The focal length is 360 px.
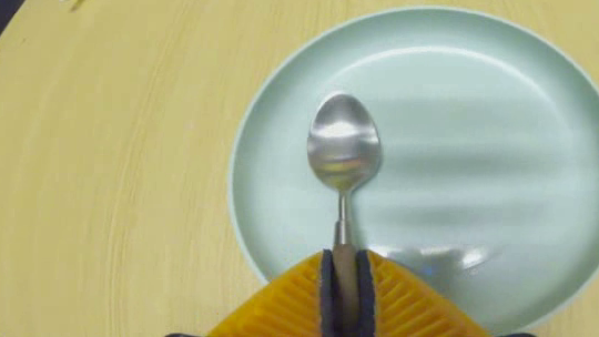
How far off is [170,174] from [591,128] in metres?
0.255

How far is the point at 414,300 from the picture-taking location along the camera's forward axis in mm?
111

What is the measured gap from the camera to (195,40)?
0.865 ft

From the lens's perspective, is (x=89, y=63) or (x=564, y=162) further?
(x=89, y=63)

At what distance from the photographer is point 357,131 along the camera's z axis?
189mm

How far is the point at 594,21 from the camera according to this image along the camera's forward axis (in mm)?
181

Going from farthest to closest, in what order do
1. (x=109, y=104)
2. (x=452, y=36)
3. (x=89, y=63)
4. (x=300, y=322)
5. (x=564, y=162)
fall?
(x=89, y=63) > (x=109, y=104) > (x=452, y=36) > (x=564, y=162) > (x=300, y=322)

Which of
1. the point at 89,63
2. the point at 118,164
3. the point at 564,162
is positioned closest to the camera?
the point at 564,162

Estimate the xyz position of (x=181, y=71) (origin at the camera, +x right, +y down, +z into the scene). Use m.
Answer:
(-0.092, -0.080, 0.254)

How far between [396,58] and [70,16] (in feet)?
1.354

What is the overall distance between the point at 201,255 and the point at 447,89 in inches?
7.13

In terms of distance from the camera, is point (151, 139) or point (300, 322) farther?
point (151, 139)

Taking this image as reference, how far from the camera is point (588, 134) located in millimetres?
150

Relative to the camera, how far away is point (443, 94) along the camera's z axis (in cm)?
19.1

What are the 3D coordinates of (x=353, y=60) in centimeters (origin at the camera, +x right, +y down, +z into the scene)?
(3.2, -7.5, 20.8)

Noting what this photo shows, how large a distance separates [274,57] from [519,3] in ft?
0.635

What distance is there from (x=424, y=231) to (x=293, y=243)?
0.066m

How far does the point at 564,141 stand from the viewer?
16.0 centimetres

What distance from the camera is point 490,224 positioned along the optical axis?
0.527ft

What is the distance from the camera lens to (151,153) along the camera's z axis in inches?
9.10

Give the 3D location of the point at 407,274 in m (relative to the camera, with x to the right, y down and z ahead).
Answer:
(0.040, 0.049, 0.130)

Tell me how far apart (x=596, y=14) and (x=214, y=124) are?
1.004 ft

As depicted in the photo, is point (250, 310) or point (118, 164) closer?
point (250, 310)
